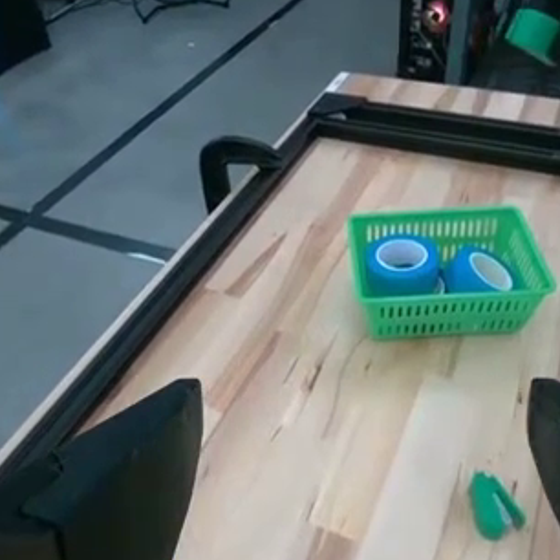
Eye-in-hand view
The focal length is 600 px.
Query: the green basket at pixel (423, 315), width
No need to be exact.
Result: 15 cm
